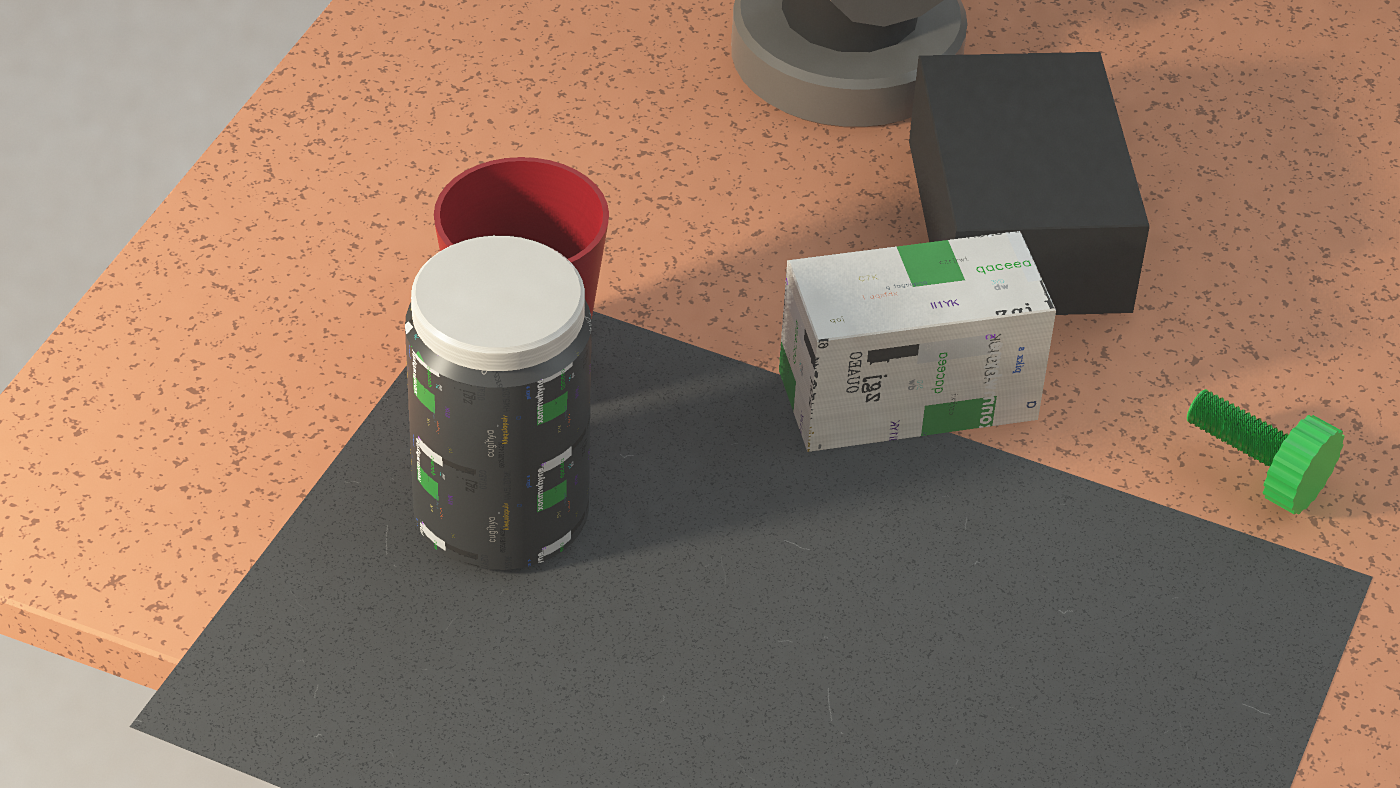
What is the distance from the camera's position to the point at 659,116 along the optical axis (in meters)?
1.69

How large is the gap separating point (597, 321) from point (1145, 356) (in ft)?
0.95

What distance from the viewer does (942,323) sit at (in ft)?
4.79

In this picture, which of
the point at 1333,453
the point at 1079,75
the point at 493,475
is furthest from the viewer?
the point at 1079,75

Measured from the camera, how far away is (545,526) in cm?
141.8

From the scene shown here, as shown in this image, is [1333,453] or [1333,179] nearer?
[1333,453]

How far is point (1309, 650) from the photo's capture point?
4.659 ft

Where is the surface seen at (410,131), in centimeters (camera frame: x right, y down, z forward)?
(-16.4, -14.8, 167.1)

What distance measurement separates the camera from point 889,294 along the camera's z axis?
1.47 metres

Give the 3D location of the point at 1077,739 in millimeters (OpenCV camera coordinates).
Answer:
(176, 161, 1376)

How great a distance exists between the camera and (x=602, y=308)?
1573mm

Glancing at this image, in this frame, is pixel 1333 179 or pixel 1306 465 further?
pixel 1333 179

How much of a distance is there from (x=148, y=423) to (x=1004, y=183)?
462 millimetres

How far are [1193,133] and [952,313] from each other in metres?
0.30

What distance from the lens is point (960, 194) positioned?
1.55m

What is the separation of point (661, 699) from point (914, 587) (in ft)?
0.47

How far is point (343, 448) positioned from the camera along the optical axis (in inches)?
58.74
